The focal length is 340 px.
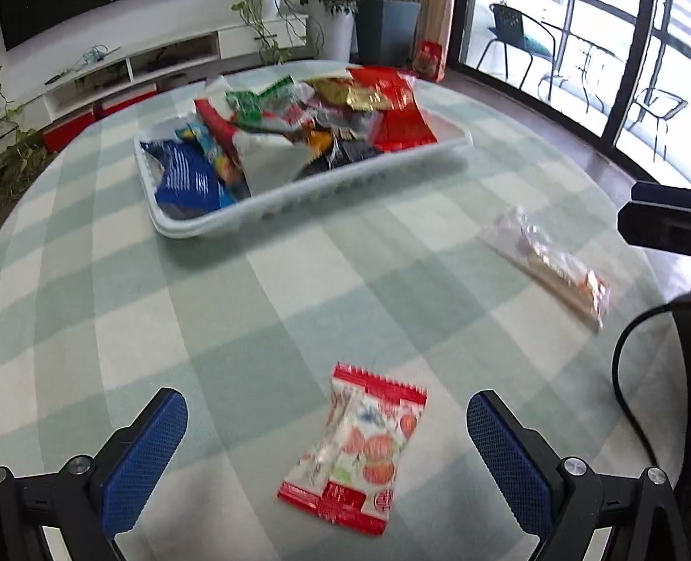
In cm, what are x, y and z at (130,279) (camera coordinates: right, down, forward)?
(-13.8, -0.2, 19.1)

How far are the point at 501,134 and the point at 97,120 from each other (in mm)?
1980

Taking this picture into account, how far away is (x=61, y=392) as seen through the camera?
13.6 centimetres

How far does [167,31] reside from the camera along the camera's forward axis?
1393 millimetres

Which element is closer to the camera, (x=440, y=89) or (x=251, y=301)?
(x=251, y=301)

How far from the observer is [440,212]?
0.246 meters

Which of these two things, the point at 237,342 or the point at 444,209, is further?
the point at 444,209

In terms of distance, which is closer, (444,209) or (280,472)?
(280,472)

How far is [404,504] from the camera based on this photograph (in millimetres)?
121

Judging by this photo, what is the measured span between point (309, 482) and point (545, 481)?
0.096 meters

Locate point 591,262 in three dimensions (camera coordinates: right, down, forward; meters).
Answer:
(0.200, -0.017, 0.226)

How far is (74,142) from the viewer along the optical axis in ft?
1.092

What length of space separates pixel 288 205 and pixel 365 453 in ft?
0.569

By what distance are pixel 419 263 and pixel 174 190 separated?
0.549 feet

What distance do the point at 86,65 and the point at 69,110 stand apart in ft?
0.846

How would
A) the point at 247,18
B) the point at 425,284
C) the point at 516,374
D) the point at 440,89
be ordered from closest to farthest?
the point at 516,374 → the point at 425,284 → the point at 440,89 → the point at 247,18

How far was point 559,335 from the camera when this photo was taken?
0.589 ft

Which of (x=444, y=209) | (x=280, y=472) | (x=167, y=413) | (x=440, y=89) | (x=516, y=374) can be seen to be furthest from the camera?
(x=440, y=89)

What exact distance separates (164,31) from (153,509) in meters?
2.231

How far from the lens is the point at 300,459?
132 mm

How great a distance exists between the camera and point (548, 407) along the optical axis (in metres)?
0.149

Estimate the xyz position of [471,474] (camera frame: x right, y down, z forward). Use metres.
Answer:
(0.058, 0.086, 0.129)

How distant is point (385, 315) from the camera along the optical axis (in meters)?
0.184
